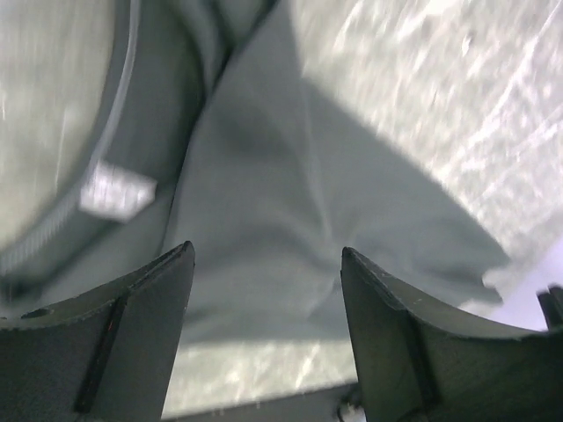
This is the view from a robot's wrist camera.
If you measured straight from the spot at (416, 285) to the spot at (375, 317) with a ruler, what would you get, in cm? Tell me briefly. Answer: Just about 36 centimetres.
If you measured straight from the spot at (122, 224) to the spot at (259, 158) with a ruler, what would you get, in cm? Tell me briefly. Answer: Just about 9 centimetres.
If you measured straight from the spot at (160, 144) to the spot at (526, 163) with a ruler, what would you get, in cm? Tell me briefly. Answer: Just about 43 centimetres.
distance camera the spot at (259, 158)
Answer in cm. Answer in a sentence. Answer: That's 22 centimetres.
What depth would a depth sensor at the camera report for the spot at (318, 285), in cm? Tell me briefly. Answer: 27 centimetres or so.
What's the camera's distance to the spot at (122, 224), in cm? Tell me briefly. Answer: 20 centimetres, roughly.
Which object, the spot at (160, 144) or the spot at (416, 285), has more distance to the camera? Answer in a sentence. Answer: The farther one is the spot at (416, 285).
